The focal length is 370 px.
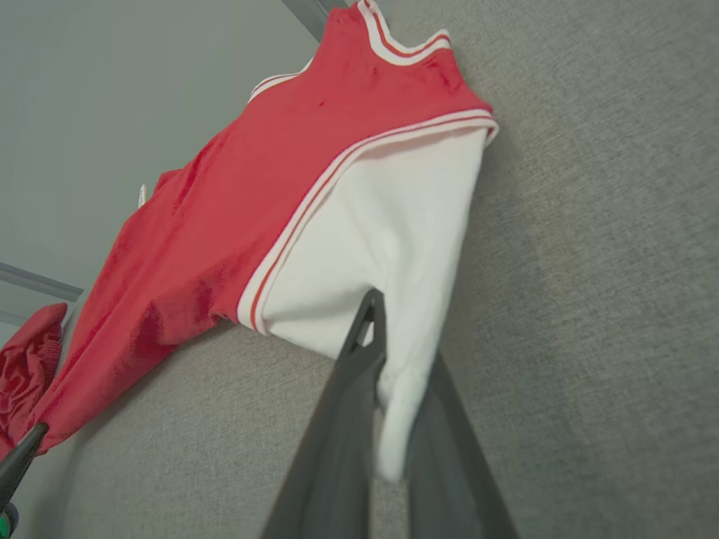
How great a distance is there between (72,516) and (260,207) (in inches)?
11.45

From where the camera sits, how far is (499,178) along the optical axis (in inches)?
5.86

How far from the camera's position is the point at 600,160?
0.126 metres

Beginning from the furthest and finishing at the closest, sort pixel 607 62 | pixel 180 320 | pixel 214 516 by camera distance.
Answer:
pixel 180 320, pixel 214 516, pixel 607 62

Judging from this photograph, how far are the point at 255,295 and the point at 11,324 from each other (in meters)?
1.193

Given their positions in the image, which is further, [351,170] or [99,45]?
[99,45]

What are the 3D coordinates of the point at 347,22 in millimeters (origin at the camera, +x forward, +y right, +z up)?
(260, -8, 177)

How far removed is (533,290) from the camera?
4.88 inches

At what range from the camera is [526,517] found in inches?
4.10

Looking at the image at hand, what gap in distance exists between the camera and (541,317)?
120 millimetres

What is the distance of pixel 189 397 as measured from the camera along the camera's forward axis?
0.234m

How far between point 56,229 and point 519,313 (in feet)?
3.392

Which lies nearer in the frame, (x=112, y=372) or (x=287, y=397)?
(x=287, y=397)

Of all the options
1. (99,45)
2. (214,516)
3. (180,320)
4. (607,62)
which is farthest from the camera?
(99,45)

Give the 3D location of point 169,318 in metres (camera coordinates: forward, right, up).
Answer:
(0.233, -0.118, -0.031)

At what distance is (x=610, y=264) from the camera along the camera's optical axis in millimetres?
112

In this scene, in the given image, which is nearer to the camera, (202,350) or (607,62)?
(607,62)

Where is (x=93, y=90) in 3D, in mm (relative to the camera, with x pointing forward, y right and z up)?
(610, -442, 298)

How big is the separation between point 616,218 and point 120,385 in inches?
12.16

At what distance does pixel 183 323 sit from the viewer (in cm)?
23.3

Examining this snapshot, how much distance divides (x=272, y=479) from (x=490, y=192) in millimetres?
157

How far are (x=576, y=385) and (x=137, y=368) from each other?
268 millimetres

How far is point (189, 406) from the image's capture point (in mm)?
229
